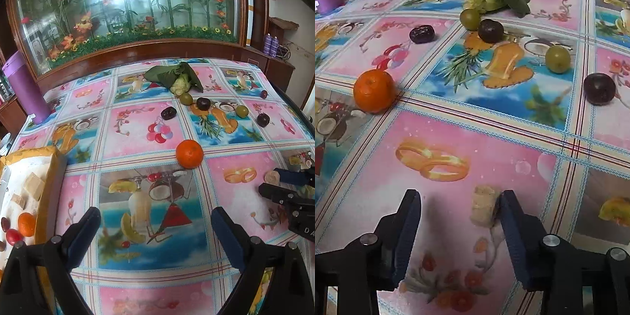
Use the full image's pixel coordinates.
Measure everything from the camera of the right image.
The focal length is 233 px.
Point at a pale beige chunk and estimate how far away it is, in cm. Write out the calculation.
Location: (484, 205)
Endpoints: (471, 203), (494, 208)
Apparent size = √((494 - 471)² + (208 - 203)²) = 24 px
Real size ≈ 1.2 cm
Depth = focal length · real size / apparent size = 233 · 1.2 / 24 = 11.6 cm
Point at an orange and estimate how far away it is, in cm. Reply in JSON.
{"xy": [375, 90], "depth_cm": 16.7}
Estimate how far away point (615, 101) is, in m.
0.159
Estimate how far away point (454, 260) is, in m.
0.115
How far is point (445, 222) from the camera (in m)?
0.129
